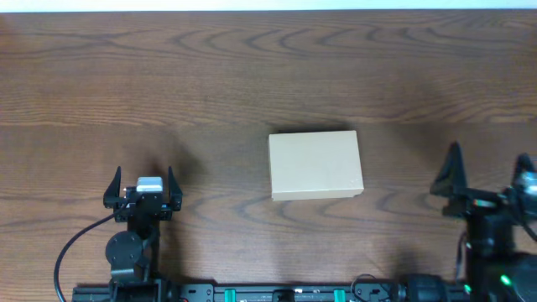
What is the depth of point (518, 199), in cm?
53.2
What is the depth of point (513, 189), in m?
0.547
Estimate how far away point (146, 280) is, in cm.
61.4
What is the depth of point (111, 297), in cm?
63.4
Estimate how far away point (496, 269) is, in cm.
43.1
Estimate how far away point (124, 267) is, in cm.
57.5
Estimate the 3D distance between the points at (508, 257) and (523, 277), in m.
0.038
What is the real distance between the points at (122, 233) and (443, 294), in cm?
55.7
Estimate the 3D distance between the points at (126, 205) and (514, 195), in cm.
61.7
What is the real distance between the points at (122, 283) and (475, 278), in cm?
52.2
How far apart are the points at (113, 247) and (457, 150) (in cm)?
52.1
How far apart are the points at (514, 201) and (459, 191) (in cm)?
12.0
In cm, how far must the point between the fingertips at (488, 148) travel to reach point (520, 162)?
4.8
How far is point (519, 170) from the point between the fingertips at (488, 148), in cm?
5.3
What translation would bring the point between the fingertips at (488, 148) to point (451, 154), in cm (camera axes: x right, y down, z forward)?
-5.4, 0.8, -0.3
